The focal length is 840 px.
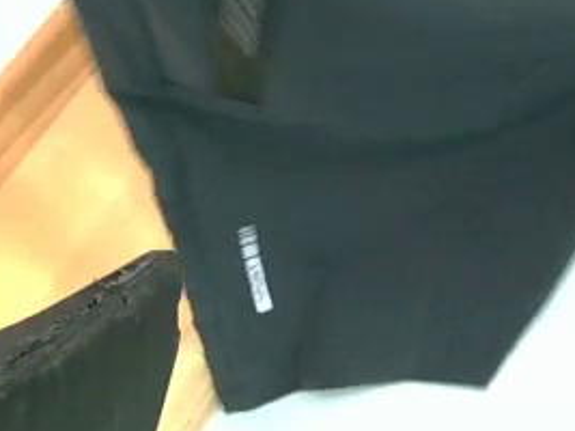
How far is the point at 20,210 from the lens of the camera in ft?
1.91

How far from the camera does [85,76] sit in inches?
23.93

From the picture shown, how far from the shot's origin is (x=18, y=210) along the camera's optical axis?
58.2 cm

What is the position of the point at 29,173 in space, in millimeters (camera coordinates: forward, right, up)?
(591, -167, 29)

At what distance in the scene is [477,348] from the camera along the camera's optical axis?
43.9 cm

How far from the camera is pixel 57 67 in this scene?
59.0cm

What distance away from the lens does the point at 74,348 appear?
0.370 ft

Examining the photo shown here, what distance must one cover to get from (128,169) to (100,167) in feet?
0.07

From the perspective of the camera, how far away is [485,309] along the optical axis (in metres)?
0.43

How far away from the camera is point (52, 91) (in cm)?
59.6

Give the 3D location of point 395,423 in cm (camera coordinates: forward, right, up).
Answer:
(45.1, 5.8, -11.0)

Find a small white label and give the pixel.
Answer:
[253,272]
